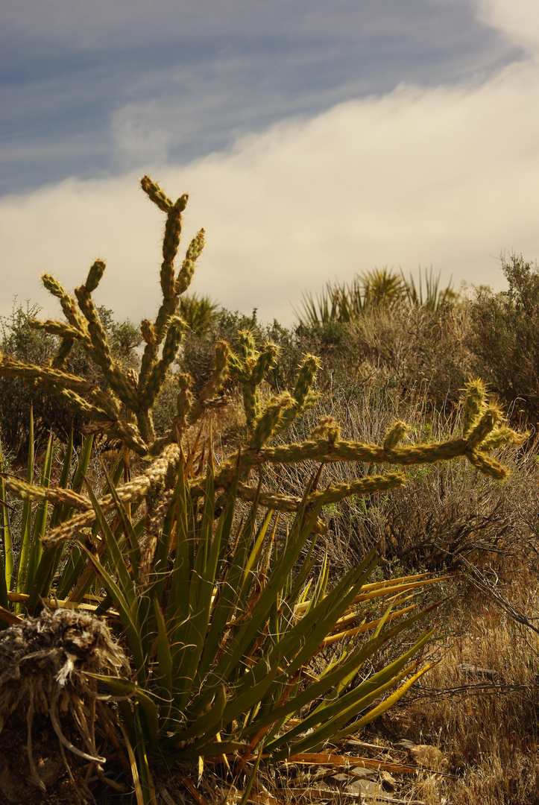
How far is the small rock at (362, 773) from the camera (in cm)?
248.6
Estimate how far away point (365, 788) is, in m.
2.383
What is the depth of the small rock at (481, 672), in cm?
341.8
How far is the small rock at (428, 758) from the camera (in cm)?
269.5
